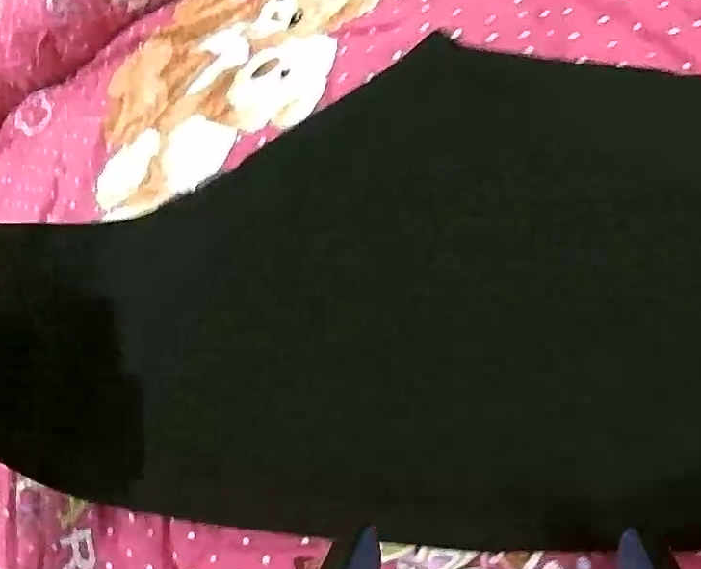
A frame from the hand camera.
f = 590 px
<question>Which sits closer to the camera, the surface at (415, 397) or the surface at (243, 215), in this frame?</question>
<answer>The surface at (415, 397)</answer>
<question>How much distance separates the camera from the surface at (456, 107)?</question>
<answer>26.6 cm</answer>
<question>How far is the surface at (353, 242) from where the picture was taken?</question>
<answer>26.3 cm</answer>
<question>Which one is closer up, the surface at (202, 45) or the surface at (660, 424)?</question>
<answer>The surface at (660, 424)</answer>
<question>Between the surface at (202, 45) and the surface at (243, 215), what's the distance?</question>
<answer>20.4 cm</answer>
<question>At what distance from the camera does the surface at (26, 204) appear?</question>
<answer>47.2 cm</answer>
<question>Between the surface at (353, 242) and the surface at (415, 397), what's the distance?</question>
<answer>7.7 cm</answer>
